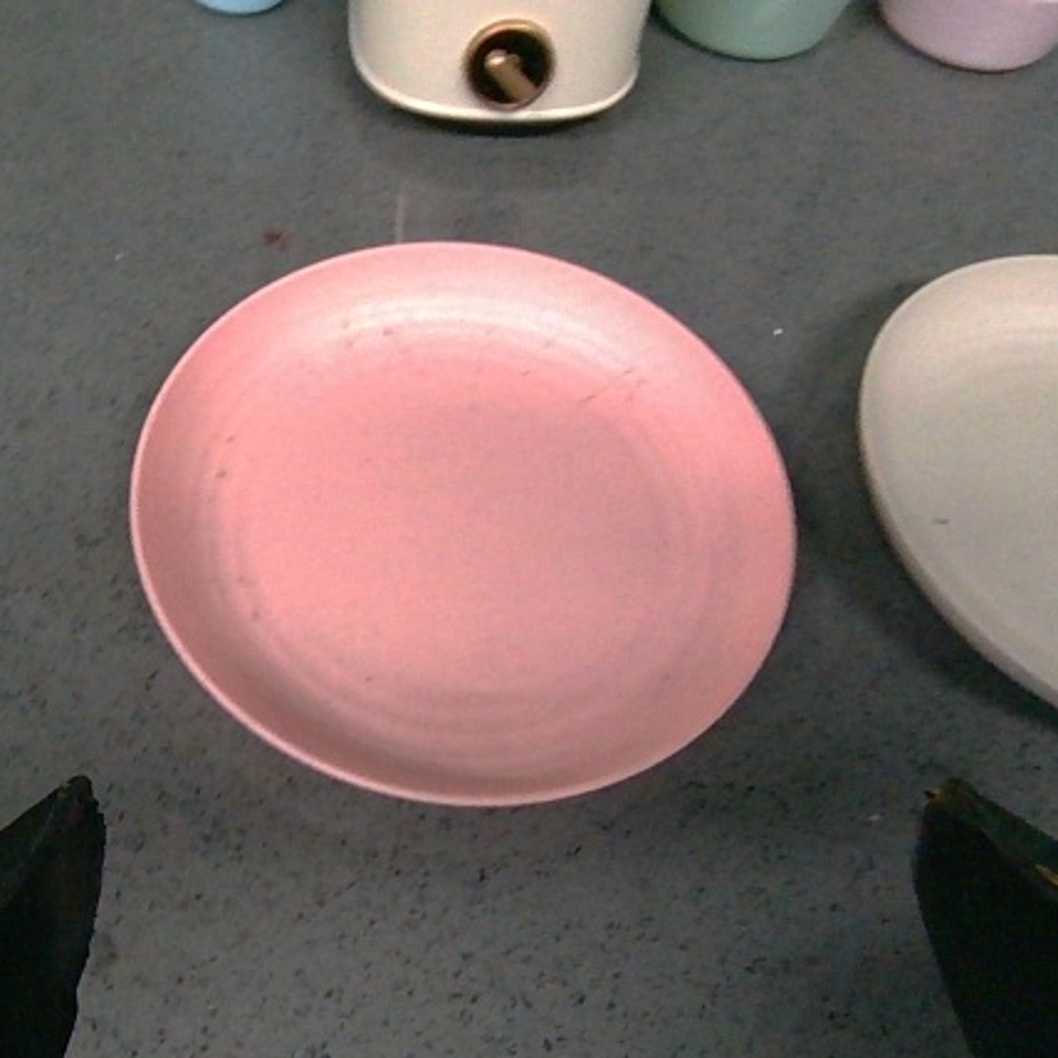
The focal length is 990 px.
(1) Does hugging the left side of the frame give less or more clearance from the cream plate at column 1051, row 485 than hugging the right side?
Solution: more
(2) If every pixel's y were replaced by height minus y, which side would the cream plate at column 1051, row 485 land on, right or left?
Solution: right
